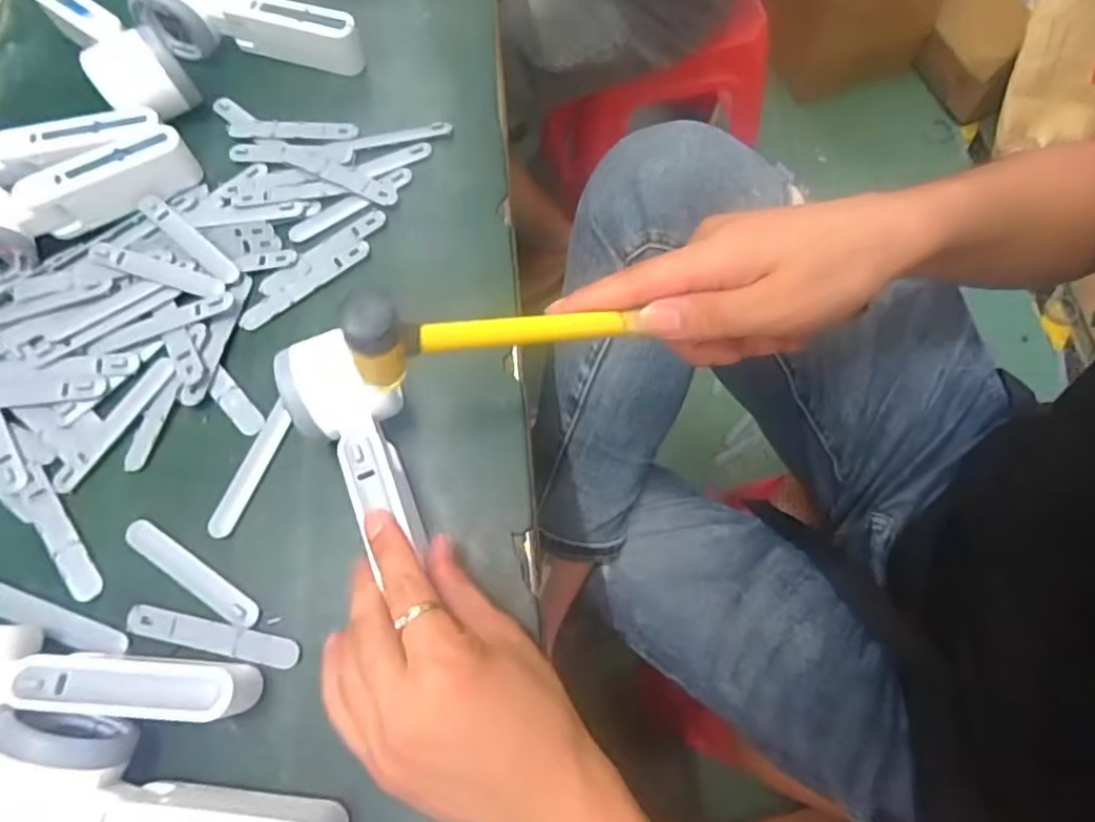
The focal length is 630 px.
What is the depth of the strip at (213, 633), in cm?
34.4
